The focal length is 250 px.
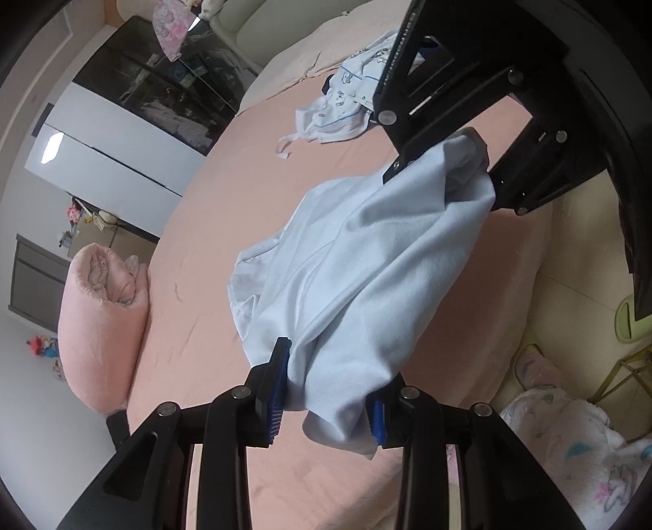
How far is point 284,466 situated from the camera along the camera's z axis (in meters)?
0.20

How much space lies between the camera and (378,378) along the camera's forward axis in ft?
0.27

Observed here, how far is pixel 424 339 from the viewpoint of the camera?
174 mm

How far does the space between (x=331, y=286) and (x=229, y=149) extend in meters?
0.95

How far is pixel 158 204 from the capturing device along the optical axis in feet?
5.27

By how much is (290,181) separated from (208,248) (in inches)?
10.89

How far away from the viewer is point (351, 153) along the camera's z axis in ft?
1.02

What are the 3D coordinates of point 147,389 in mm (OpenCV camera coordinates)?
(-548, 341, 587)

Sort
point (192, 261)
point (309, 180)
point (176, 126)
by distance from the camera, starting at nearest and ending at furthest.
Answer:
point (309, 180) < point (192, 261) < point (176, 126)

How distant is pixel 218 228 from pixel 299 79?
1.868 ft

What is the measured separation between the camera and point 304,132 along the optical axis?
387mm

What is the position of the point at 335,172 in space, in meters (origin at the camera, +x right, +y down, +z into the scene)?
(0.016, -0.146, 0.318)

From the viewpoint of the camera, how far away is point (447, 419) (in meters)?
0.07

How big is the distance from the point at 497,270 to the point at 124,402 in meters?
1.27

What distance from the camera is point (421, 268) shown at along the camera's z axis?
84 mm

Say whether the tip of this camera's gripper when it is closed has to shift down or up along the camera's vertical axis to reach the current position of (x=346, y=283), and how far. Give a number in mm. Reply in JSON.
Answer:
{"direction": "up", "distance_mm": 33}

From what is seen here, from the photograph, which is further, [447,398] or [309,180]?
[309,180]

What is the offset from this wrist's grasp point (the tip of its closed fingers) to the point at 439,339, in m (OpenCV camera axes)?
(0.085, 0.008, 0.035)

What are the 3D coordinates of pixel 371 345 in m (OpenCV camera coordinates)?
(0.016, 0.023, 0.084)

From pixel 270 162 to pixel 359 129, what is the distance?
0.24 meters

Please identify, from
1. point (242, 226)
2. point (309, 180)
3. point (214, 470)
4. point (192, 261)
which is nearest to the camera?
point (214, 470)

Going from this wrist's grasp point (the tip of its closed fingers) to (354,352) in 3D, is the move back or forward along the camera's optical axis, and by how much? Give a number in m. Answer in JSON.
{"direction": "back", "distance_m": 0.043}

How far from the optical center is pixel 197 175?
109.2 centimetres

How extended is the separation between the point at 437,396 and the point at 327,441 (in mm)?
96

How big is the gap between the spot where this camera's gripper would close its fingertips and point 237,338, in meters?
0.24

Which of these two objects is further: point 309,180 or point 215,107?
point 215,107

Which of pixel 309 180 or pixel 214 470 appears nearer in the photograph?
pixel 214 470
